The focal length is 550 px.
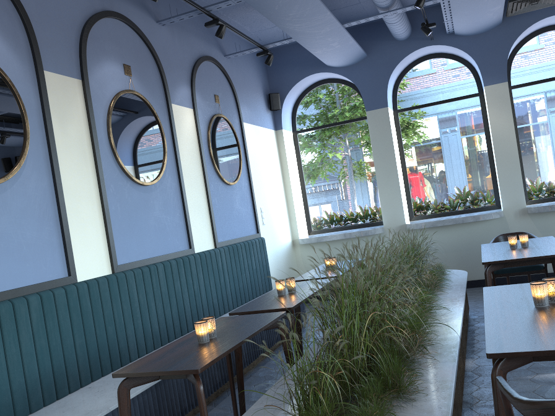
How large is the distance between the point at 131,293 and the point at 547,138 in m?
6.08

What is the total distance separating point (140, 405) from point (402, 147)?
5.92 meters

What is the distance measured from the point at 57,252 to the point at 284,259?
14.7ft

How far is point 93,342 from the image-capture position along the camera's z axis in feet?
12.7

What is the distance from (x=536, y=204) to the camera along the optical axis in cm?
748

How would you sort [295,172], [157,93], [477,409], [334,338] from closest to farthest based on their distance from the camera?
[334,338]
[477,409]
[157,93]
[295,172]

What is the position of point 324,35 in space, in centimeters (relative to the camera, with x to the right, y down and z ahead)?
(55, -201, 644)

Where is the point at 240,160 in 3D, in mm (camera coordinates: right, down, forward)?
(-472, -596, 6938)

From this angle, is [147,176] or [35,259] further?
[147,176]

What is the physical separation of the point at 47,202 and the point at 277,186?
4.64m

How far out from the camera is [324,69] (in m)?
8.12

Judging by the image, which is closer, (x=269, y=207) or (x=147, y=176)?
(x=147, y=176)

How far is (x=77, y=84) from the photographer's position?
14.0 feet

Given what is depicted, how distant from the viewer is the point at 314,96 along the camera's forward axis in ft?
28.5

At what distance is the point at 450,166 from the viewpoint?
317 inches

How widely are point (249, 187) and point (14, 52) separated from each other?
3759 millimetres

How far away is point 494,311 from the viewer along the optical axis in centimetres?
277

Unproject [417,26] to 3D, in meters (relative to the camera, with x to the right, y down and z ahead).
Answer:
(1.94, -2.52, 7.65)

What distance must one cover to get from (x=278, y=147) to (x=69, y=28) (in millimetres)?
4472

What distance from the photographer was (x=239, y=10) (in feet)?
21.8

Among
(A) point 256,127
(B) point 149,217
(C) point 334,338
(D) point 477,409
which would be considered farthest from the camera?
(A) point 256,127

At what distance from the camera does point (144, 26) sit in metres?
5.31

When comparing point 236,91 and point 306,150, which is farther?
point 306,150
